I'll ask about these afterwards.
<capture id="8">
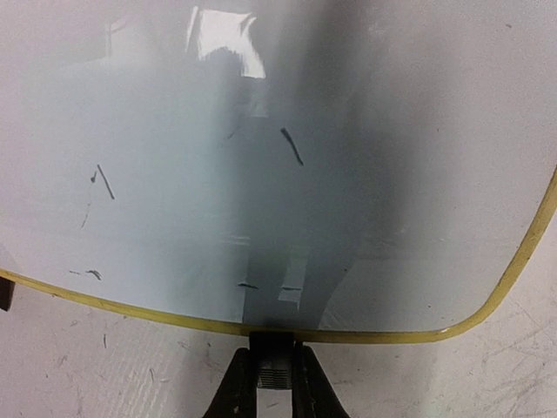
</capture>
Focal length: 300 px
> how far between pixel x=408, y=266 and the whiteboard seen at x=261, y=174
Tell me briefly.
Straight-line distance, pixel x=408, y=266 to the whiteboard seen at x=261, y=174: 45 millimetres.
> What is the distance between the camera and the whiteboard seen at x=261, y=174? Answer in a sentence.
The camera is separated from the whiteboard seen at x=261, y=174 by 62 millimetres.
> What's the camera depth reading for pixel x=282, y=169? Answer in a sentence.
From the viewpoint of this photo, pixel x=282, y=169 is 61 millimetres away.
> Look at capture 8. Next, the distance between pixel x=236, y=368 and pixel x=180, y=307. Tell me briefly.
Pixel x=236, y=368 and pixel x=180, y=307 are 29 millimetres apart.
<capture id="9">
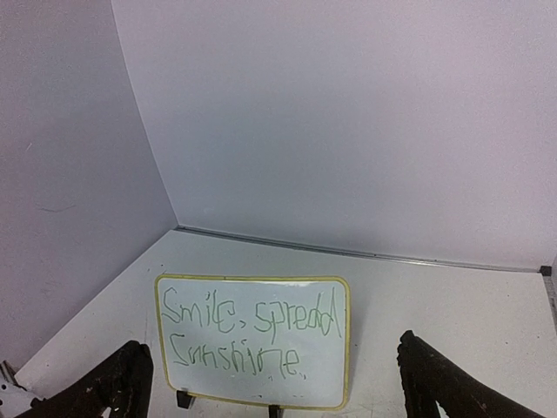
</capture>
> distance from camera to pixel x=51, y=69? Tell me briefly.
Along the camera's viewing axis, pixel x=51, y=69 is 566 millimetres out.
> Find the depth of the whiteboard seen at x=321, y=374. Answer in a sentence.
From the lens, the whiteboard seen at x=321, y=374 is about 379 millimetres away.
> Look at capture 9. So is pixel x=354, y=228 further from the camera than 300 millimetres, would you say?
Yes
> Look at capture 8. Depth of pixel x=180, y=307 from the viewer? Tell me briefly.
Pixel x=180, y=307 has a depth from the camera of 94 millimetres.
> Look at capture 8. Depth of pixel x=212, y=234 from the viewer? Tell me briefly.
Pixel x=212, y=234 sits 72 millimetres from the camera.
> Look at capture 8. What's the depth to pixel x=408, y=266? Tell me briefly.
Looking through the camera, pixel x=408, y=266 is about 72 millimetres away.
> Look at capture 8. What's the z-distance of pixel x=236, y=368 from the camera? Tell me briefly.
The photo places pixel x=236, y=368 at a depth of 77 millimetres.
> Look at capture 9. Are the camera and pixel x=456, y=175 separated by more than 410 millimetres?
Yes
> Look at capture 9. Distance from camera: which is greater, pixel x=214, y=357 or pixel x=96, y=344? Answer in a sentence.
Between pixel x=214, y=357 and pixel x=96, y=344, the one lying at greater depth is pixel x=96, y=344.
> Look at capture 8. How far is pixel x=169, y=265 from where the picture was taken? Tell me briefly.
Pixel x=169, y=265 is at a depth of 81 millimetres.
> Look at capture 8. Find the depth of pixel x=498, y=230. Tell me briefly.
The camera sees pixel x=498, y=230 at a depth of 63 millimetres.
